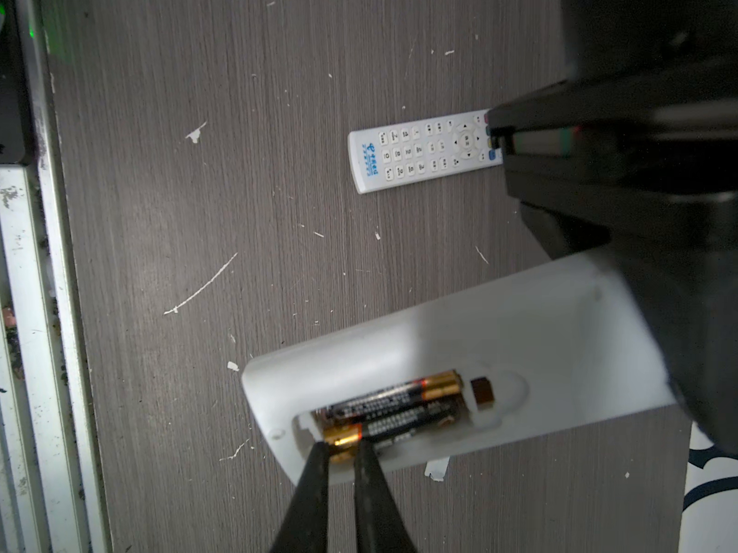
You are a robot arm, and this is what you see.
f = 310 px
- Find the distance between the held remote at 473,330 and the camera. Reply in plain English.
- 0.087 metres.
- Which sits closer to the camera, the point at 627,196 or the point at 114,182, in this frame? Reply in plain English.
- The point at 627,196, by the look of it.
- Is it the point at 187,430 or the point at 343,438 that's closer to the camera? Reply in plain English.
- It's the point at 343,438.
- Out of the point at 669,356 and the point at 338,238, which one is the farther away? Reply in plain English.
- the point at 338,238
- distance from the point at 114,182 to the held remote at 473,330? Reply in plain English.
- Looks like 0.293 metres.
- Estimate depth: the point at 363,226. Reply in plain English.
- Looks like 0.300 metres.
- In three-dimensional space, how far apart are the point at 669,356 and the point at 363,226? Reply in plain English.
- Roughly 0.240 metres in a straight line.
